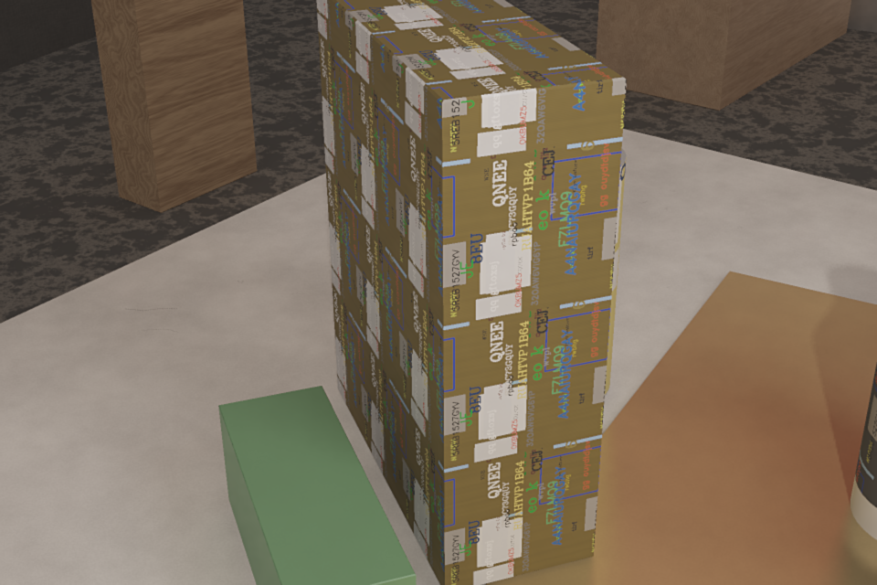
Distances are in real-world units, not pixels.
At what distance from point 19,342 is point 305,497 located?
0.28 meters

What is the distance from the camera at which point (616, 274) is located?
589 millimetres

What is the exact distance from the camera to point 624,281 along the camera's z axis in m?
0.74

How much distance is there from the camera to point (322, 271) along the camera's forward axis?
749 mm

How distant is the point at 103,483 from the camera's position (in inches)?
22.17

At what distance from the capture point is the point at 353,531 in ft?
1.47

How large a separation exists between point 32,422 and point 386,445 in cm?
19.0

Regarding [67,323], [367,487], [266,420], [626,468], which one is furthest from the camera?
[67,323]

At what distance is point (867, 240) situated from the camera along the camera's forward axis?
782 millimetres

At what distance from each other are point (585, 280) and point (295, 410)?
0.481 ft

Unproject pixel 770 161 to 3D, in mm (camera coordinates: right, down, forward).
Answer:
(786, -310, 2885)

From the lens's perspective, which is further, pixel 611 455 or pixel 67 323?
pixel 67 323

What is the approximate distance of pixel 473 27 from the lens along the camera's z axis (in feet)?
1.53

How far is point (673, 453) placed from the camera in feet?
1.89

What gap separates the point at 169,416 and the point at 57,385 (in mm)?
71

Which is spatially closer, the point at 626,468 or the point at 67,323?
the point at 626,468

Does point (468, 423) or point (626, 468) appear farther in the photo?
point (626, 468)

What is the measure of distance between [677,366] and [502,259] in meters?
0.24

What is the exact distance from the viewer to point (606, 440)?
0.59m

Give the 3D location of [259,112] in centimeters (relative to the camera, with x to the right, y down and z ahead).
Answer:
(-46.9, -47.2, 320.2)

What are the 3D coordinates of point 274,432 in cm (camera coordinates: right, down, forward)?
(-6.8, 5.8, 50.4)

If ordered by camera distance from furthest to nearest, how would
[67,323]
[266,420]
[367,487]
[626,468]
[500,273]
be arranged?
[67,323] > [626,468] > [266,420] > [367,487] > [500,273]
